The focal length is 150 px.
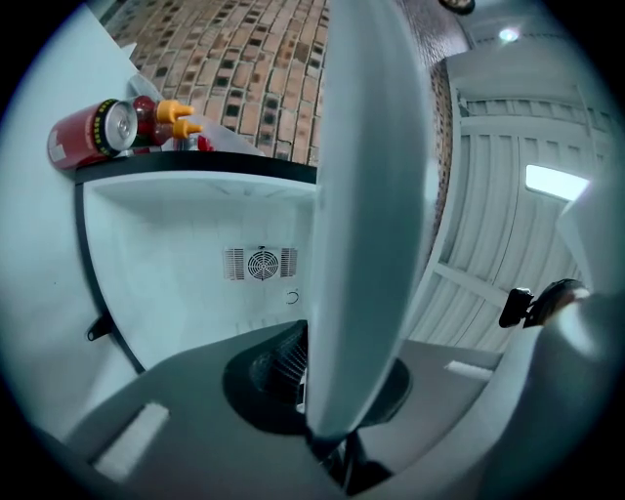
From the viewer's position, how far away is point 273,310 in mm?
436

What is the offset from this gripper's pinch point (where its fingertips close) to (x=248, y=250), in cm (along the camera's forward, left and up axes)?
(24.1, 16.7, 4.7)

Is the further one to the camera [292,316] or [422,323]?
[422,323]

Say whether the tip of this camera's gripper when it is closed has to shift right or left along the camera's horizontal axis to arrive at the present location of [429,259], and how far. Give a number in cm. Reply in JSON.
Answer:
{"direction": "right", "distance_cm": 106.4}

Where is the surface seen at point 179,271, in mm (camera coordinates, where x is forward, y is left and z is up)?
(287, 327, -60)

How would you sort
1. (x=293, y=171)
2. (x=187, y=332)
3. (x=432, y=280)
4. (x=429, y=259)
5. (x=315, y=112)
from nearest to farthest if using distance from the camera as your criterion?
(x=293, y=171) < (x=187, y=332) < (x=315, y=112) < (x=429, y=259) < (x=432, y=280)

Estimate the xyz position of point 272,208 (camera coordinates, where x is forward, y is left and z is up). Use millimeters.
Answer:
(344, 95, 96)

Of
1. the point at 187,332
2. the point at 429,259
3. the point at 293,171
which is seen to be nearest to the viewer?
the point at 293,171

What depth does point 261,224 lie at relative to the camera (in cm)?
34.4

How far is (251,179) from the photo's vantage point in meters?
0.14

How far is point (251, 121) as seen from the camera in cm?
35.9

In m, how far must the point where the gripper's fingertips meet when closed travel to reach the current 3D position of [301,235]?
0.30

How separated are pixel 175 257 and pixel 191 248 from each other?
50 mm

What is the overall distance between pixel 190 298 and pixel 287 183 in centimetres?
39.6

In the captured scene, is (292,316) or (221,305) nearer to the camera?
(221,305)

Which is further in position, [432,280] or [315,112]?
[432,280]

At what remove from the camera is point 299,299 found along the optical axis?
463mm

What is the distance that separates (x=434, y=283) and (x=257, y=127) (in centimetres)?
211.9

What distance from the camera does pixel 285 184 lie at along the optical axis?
0.16m

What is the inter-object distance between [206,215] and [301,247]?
25.2 cm

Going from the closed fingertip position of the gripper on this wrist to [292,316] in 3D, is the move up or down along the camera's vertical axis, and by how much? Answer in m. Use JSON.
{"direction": "down", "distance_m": 0.168}

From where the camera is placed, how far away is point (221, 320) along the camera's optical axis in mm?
370

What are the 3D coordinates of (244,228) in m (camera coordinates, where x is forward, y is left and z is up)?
(0.330, 0.160, 0.047)

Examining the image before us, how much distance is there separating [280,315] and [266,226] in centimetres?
28.5

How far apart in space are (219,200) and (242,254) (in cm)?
14.0

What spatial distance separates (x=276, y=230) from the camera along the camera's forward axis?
366 mm

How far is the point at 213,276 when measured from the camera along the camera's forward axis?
1.090 ft
